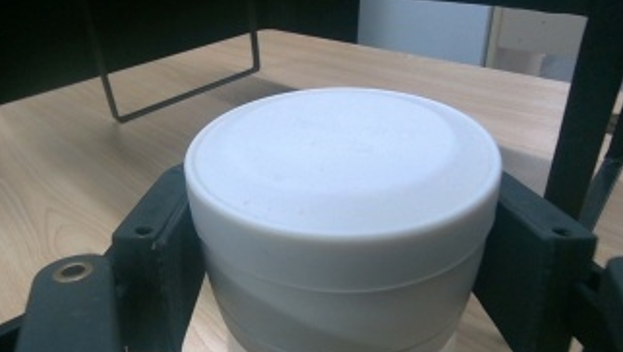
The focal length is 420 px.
depth of the spot at <264, 60> relative to the spot at <505, 234>, how much more
46.7 centimeters behind.

How far is the spot at <64, 184> from me, looking through this camera?
Roughly 31.3 centimeters from the viewpoint.

Determine whether the spot at <300, 76> or the spot at <600, 31> is closer to the camera.
It's the spot at <600, 31>.

Looking at this photo, would you say the spot at <304, 6> is nearer to the camera than the spot at <507, 289>? (Y/N)
N

What's the 3D distance the spot at <300, 76> to the spot at <505, 234>?
Looks like 43.5 centimeters.

Can you estimate how far the spot at <264, 60> is from the spot at <600, 31>?
46.4 centimeters or so.

